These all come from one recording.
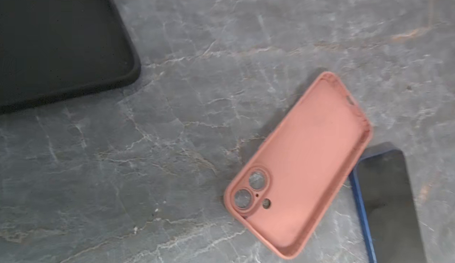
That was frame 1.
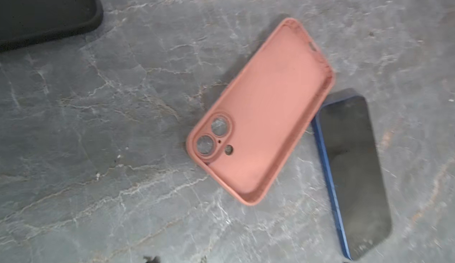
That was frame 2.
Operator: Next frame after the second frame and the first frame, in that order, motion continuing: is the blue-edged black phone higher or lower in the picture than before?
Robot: lower
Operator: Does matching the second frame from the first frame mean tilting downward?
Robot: yes
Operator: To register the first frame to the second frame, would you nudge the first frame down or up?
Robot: up
